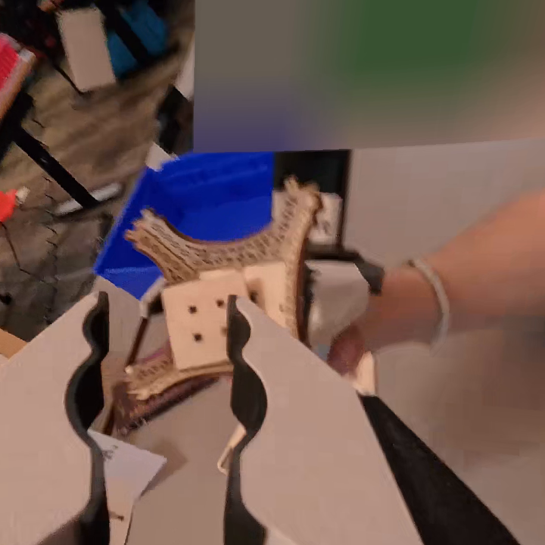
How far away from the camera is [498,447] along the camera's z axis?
42.5 cm

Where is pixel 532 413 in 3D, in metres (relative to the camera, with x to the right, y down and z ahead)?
(0.205, 0.120, 0.433)

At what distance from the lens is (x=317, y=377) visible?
0.102 metres

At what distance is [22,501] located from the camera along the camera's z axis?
0.204ft

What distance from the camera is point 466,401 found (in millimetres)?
459

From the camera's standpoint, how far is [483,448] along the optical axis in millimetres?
429

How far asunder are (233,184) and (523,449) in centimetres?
51.3

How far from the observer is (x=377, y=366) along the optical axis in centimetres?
51.8

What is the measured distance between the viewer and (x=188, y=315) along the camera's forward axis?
0.176 m

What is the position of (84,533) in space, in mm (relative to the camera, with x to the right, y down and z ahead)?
(-27, 38, 61)

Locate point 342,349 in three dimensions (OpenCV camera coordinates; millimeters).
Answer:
(33, 42, 261)

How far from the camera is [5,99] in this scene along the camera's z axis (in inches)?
75.99

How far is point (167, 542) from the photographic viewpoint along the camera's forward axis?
0.482m
